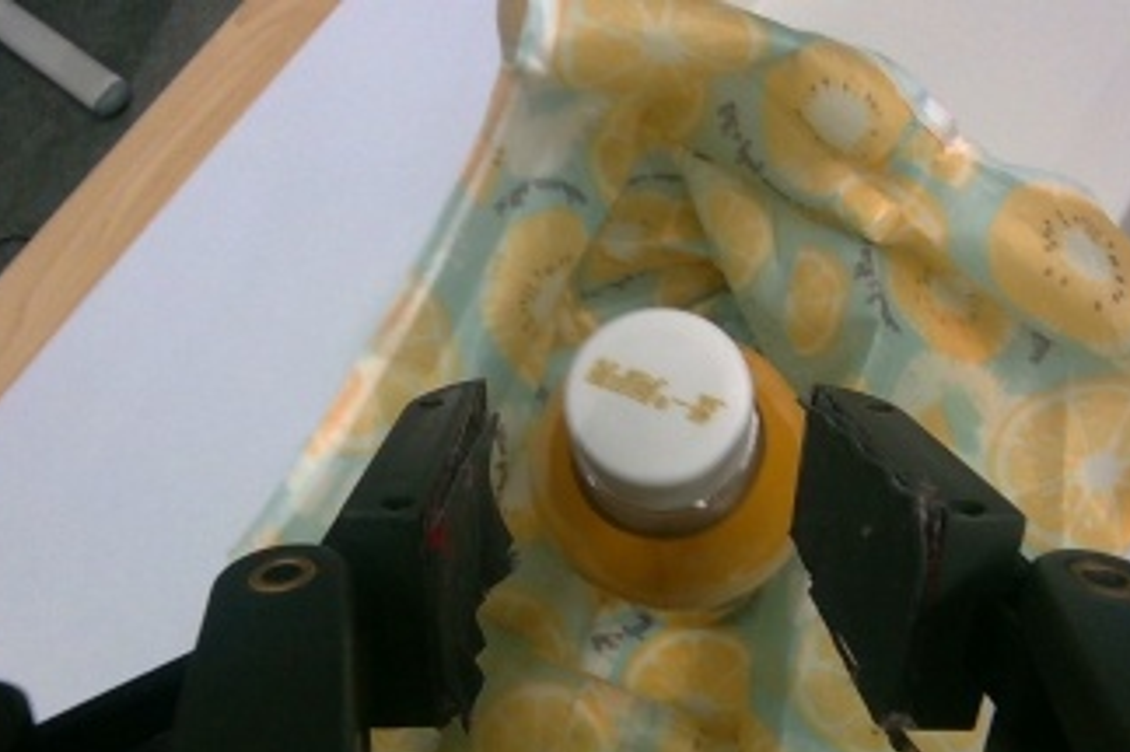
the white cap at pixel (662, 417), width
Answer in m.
roughly 0.028 meters

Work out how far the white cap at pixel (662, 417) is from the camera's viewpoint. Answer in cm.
About 11.6 centimeters.

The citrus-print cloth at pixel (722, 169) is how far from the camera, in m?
Depth: 0.232 meters.

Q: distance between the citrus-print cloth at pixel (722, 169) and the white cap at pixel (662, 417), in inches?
About 5.6 inches.

